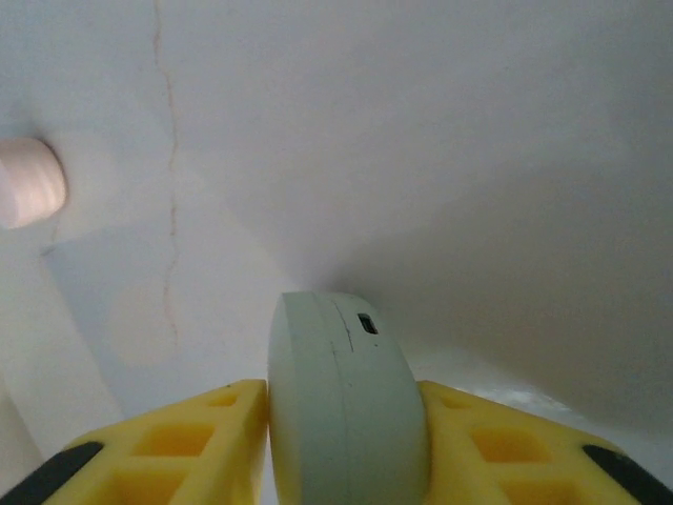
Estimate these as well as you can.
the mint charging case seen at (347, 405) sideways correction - Right: 1 mm
